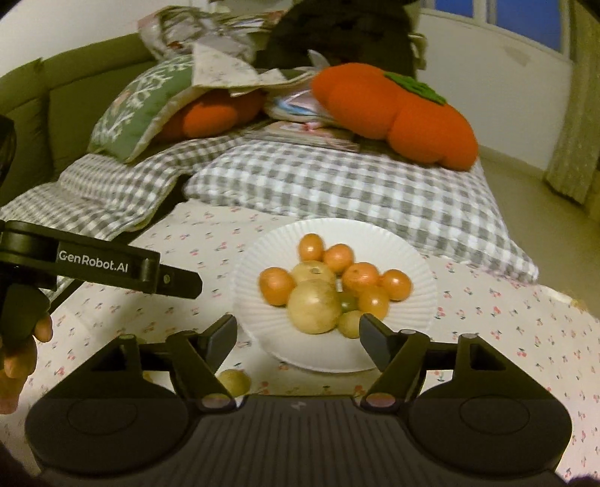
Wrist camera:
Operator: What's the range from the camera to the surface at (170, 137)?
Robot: Around 54.8 centimeters.
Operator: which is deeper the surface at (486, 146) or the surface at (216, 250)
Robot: The surface at (486, 146).
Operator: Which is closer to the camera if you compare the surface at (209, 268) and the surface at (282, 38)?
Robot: The surface at (209, 268).
